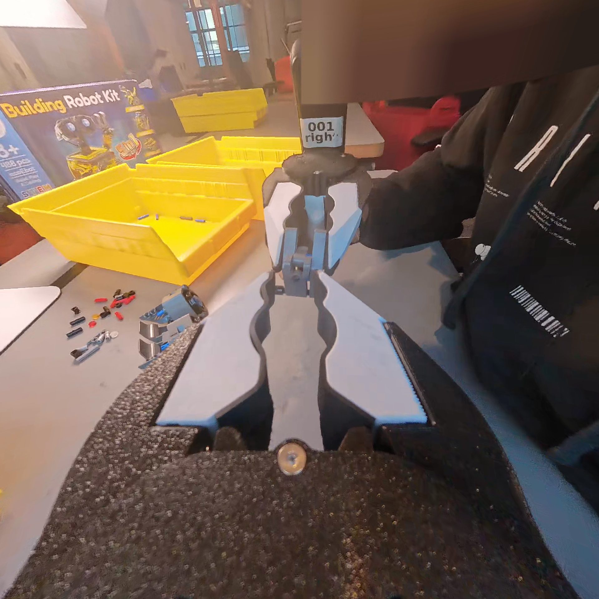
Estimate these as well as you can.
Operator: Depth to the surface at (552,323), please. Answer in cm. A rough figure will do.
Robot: Somewhere near 17 centimetres.
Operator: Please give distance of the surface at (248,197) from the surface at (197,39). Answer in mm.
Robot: They're about 4862 millimetres apart.
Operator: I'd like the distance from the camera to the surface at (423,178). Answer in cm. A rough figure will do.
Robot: About 36 centimetres.
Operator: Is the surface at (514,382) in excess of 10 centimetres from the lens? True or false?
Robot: true
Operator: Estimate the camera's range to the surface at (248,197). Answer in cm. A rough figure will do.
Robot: Maybe 45 centimetres.
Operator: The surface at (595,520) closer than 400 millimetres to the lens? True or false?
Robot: true
